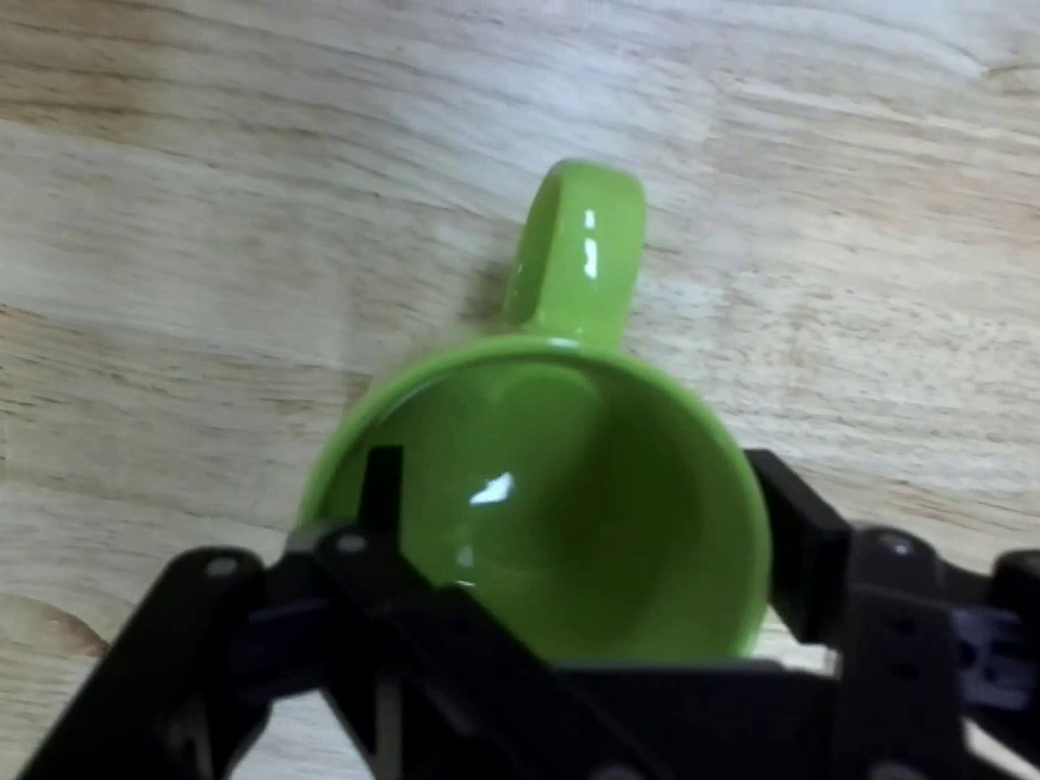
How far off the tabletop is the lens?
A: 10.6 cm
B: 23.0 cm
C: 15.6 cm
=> B
